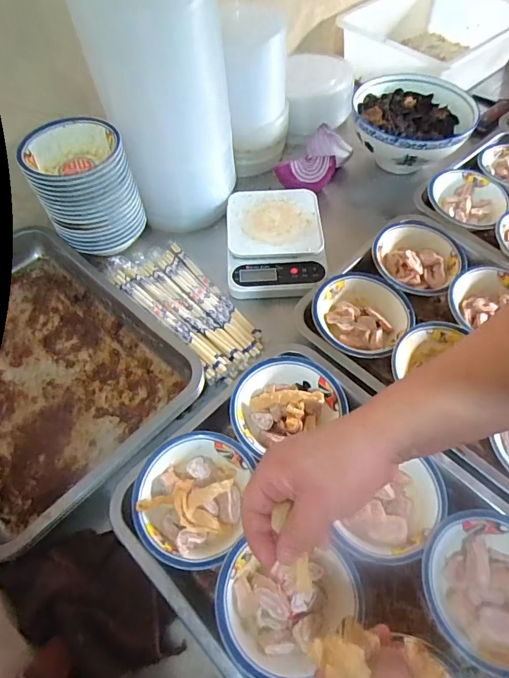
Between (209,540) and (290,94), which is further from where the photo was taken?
(290,94)

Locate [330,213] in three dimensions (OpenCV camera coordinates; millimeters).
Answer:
(130, -216, 737)

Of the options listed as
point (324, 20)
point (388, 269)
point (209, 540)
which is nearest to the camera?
point (209, 540)

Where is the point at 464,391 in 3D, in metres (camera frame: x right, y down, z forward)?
(0.143, 0.036, 0.293)

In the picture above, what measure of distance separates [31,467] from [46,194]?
33.9cm

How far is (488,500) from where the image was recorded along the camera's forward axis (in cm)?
42.6

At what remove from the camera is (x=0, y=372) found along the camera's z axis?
0.54 meters

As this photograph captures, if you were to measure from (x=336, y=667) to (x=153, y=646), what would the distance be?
182mm

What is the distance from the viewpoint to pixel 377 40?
794 millimetres

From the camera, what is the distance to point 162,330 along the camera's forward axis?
53.7cm

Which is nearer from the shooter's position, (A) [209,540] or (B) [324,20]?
(A) [209,540]

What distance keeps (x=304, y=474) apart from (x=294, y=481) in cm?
1.0

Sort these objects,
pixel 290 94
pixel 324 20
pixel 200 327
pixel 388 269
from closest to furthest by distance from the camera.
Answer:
pixel 200 327, pixel 388 269, pixel 290 94, pixel 324 20

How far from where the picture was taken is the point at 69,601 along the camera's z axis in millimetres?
378

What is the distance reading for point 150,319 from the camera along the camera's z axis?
1.791 feet

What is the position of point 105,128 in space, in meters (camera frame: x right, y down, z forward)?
(-0.198, -0.281, 0.572)

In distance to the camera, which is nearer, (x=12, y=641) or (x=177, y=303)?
(x=12, y=641)

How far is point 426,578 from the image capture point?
0.40 metres

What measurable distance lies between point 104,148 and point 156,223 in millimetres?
134

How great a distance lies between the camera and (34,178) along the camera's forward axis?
53.6 centimetres

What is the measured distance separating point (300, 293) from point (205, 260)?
0.15 m

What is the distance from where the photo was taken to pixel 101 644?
36.5 cm

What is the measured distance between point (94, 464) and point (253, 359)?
0.22 m
